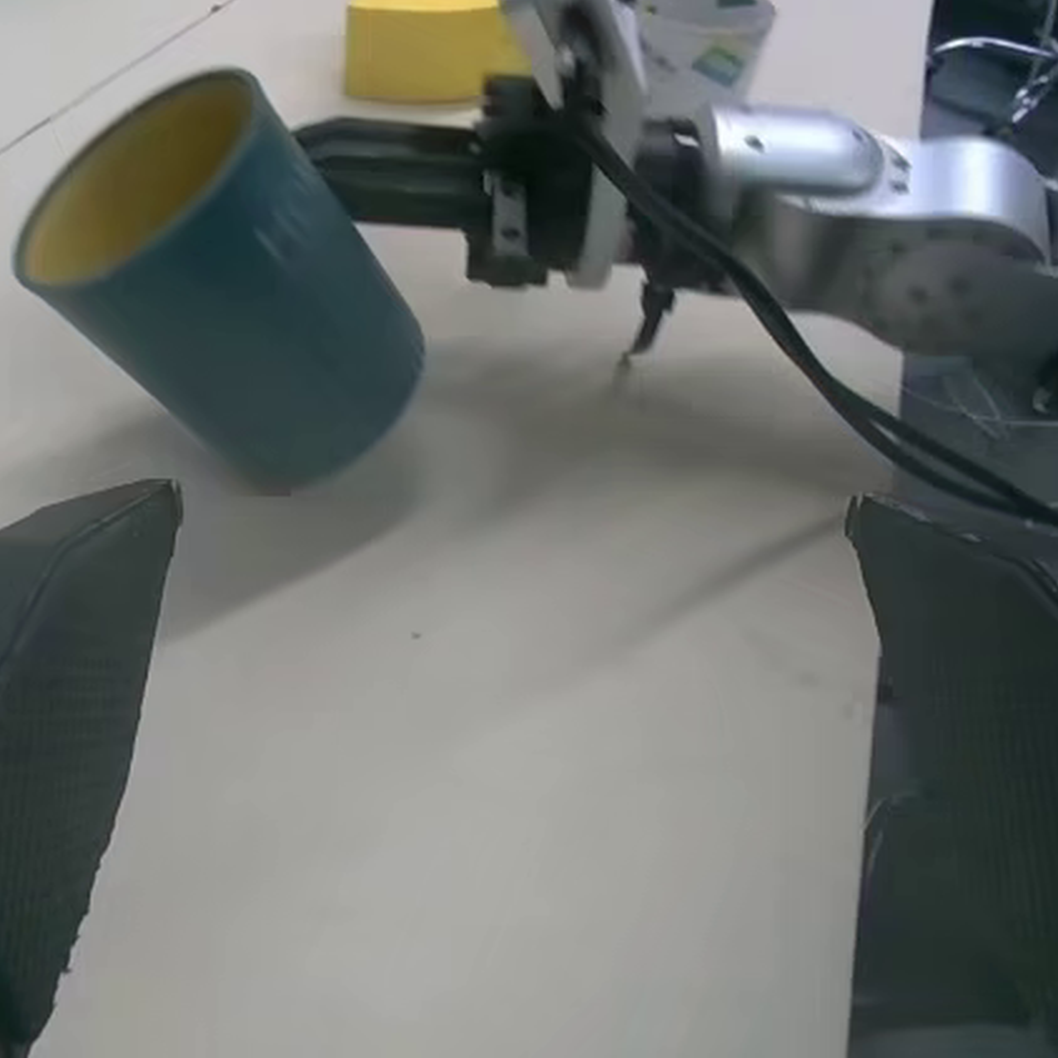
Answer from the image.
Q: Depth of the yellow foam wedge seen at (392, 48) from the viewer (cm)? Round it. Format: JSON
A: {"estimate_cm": 48}
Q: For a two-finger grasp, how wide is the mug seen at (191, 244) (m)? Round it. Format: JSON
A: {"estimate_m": 0.07}
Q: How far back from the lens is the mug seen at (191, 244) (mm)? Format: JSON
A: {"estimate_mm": 236}
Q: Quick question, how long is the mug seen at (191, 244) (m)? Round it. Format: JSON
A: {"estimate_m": 0.12}
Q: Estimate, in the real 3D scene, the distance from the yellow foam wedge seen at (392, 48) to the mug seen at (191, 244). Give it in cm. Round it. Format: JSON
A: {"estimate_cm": 29}
